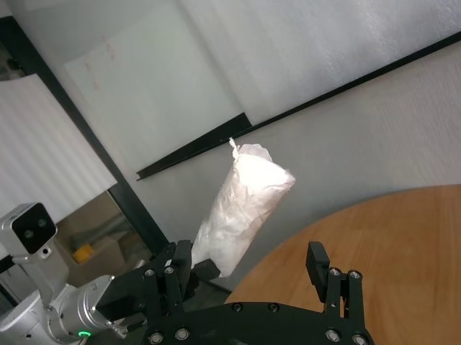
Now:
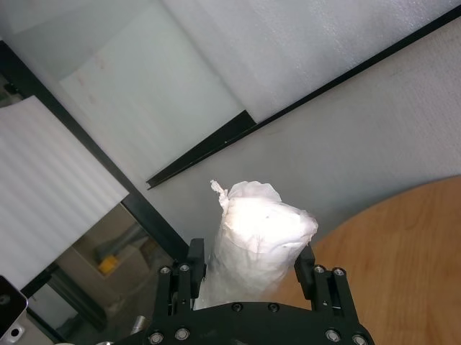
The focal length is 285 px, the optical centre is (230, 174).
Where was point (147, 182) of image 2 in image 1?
[137, 173]
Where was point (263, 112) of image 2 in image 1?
[260, 116]
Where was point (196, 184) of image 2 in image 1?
[186, 179]
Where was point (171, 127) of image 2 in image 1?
[171, 121]
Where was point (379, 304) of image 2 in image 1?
hidden
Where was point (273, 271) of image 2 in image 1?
[261, 206]
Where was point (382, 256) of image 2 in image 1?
[345, 248]
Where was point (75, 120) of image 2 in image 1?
[73, 104]
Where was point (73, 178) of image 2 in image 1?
[63, 160]
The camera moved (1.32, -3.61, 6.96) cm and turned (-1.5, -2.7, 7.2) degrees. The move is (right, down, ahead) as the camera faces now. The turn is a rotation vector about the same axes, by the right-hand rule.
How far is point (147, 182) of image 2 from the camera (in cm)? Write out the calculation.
Match in image 1: (137, 173)
Lens distortion: small
With the camera's turn undone = (137, 173) rotated by (1.5, 2.7, -7.2) degrees = (152, 176)
Disparity in y = 176 - 182 = -6 px, too small to triangulate
Depth ≈ 193.0 cm
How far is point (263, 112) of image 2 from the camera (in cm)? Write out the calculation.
Match in image 1: (260, 116)
Lens distortion: small
With the camera's turn undone = (260, 116) rotated by (1.5, 2.7, -7.2) degrees = (266, 104)
Disparity in y = 104 - 112 = -8 px, too small to triangulate
Depth ≈ 65.7 cm
